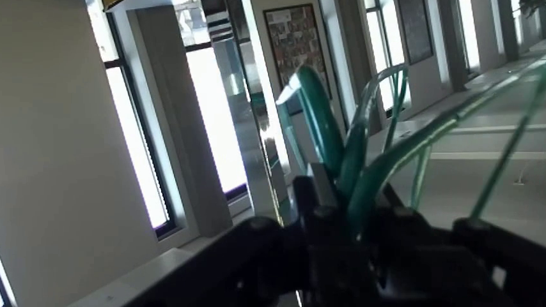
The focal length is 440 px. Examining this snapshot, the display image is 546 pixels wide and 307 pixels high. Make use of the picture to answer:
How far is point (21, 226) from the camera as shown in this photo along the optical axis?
307.8cm

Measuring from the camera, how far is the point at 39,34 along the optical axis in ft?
10.135

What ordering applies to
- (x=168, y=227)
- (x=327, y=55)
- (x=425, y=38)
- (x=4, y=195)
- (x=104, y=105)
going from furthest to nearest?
(x=425, y=38) → (x=327, y=55) → (x=168, y=227) → (x=104, y=105) → (x=4, y=195)

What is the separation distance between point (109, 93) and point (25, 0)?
0.881 meters

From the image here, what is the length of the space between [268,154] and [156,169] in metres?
3.903

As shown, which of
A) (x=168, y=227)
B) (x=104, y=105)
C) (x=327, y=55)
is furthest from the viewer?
(x=327, y=55)

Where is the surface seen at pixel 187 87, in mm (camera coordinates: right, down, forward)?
(-790, -616, 3986)

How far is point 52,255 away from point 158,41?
1.947 m

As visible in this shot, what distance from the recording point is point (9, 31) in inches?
116.25

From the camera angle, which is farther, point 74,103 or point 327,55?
point 327,55

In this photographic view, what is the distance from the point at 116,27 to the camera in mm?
3728

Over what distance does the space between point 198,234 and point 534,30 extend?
6.327 metres

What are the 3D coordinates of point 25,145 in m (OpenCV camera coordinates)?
(-1.778, -0.060, 3.063)

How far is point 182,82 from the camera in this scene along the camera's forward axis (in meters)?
3.944

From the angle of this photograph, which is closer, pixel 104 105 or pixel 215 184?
pixel 104 105

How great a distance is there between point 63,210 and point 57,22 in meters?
1.426

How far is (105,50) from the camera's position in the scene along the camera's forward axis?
3.738 m

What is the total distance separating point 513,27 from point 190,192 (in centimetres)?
602.9

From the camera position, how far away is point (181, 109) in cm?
394.8

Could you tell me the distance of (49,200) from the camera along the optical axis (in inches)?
125.84

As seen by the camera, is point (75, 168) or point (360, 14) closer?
point (75, 168)

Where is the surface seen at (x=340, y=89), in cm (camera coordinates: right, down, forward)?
(87.6, -84.0, 574.5)

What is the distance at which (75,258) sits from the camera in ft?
11.031
